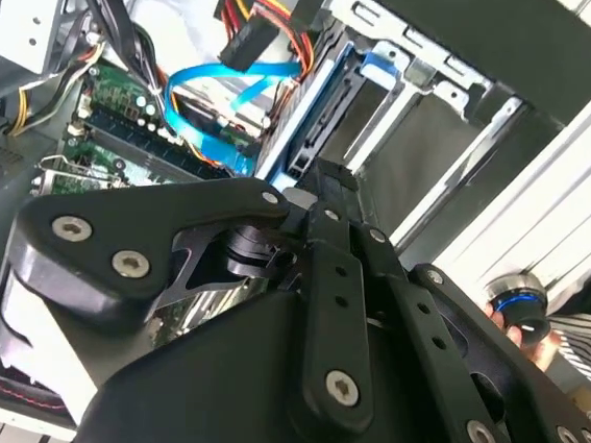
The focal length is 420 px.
nearer of the surface at (457, 208) and the surface at (413, 8) = The surface at (413, 8)
the surface at (498, 293) z distance from camera = 0.455m
d_depth(the surface at (224, 114), the surface at (541, 392)) = 0.206m
depth reading for the surface at (496, 435) = 0.069m
depth of the surface at (429, 213) = 0.216m
